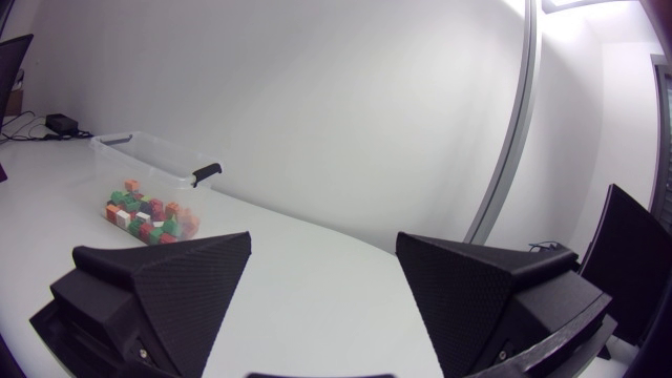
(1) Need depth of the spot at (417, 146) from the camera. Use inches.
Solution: Roughly 30.4 inches.
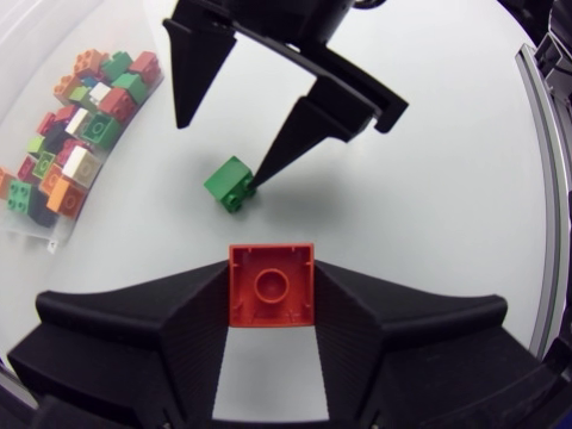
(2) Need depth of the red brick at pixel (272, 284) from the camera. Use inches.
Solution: Roughly 4.0 inches.
